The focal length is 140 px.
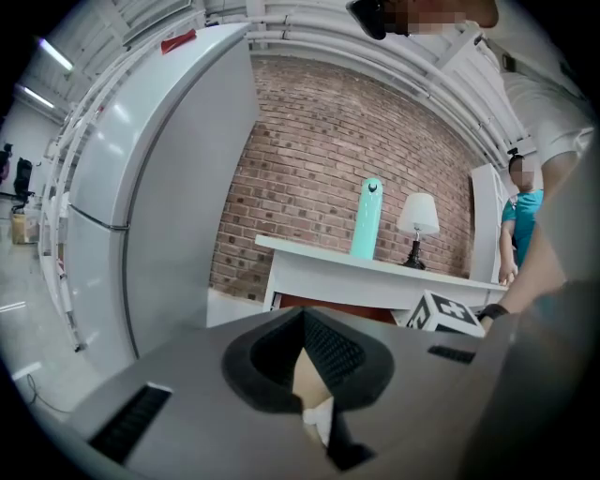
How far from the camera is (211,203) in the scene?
55.3cm

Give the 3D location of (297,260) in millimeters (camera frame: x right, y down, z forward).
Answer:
(-5, 34, 232)

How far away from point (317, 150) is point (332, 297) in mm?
860

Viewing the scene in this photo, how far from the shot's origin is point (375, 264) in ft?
0.625

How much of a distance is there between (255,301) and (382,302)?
69.5 cm

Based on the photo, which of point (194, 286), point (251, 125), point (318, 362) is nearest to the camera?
point (318, 362)

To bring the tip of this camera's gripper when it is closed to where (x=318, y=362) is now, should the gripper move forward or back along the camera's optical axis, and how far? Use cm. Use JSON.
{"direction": "back", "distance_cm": 2.9}

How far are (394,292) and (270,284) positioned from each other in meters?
0.240

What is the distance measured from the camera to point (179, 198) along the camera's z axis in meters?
0.359

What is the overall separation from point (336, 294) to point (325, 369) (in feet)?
0.557

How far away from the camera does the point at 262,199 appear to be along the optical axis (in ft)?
2.499

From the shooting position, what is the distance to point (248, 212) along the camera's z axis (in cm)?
75.4

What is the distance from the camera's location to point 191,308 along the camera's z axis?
1.698 ft

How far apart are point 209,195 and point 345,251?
0.744 meters

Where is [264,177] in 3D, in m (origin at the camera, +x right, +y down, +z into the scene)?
(-0.205, -0.359, 0.763)

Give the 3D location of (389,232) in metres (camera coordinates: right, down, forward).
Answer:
(0.572, -0.051, 0.822)

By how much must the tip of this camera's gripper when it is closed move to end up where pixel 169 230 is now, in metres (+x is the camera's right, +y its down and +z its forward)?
(-0.413, -0.084, 0.234)

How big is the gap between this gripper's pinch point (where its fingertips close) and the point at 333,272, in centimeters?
13.0

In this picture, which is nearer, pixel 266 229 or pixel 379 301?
pixel 379 301

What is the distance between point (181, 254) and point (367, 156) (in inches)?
45.09

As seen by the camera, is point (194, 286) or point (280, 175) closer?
point (194, 286)

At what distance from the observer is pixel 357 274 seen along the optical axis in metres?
0.232

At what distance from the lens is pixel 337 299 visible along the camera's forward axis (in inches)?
9.34

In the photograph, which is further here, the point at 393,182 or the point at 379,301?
the point at 393,182

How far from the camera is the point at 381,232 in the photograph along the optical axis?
0.817 m

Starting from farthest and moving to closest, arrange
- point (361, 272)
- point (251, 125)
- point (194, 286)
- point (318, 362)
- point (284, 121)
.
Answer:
point (284, 121) → point (251, 125) → point (194, 286) → point (361, 272) → point (318, 362)

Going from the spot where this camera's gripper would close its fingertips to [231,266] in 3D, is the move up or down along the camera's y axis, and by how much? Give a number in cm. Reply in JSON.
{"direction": "down", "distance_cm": 9.8}
